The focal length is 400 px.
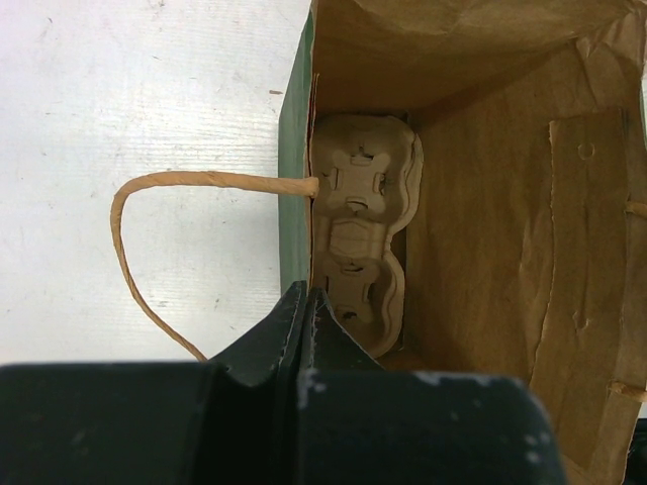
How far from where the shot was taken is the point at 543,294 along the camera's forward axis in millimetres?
217

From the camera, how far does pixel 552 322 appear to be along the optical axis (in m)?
0.208

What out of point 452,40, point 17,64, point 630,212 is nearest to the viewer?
point 630,212

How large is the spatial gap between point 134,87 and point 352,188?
0.719ft

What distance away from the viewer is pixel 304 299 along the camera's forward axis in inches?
4.89

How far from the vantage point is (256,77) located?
37.0 cm

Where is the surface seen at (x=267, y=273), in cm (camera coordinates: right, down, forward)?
(-5.4, 2.6, 40.0)

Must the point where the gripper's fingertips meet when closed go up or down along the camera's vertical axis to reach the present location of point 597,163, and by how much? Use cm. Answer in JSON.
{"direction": "up", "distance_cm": 5.6}

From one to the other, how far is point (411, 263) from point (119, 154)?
0.964ft

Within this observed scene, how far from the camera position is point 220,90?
369 millimetres

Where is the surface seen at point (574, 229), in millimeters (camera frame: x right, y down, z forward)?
(127, -9, 198)

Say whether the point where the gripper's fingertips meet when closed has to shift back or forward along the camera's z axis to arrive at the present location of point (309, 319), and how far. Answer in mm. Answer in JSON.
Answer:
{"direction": "back", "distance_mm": 44}

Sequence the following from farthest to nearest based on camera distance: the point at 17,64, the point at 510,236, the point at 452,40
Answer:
the point at 17,64 → the point at 510,236 → the point at 452,40

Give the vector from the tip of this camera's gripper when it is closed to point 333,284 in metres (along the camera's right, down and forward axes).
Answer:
(0.016, 0.019, 0.234)

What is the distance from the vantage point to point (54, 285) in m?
0.377

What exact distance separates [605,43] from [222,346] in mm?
376

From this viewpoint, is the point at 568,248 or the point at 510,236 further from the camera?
the point at 510,236

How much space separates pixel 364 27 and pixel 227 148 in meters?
0.220

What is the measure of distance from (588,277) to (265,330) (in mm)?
169

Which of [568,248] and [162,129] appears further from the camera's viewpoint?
[162,129]

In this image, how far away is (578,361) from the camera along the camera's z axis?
0.620ft

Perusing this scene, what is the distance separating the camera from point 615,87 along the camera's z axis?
0.565ft

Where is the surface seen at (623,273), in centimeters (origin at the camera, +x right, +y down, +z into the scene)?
(13.2, 1.1, 17.2)

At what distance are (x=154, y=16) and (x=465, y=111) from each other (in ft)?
0.933

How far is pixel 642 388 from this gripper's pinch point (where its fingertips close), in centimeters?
14.3

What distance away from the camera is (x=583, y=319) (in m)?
0.189

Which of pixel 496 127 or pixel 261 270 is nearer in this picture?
pixel 496 127
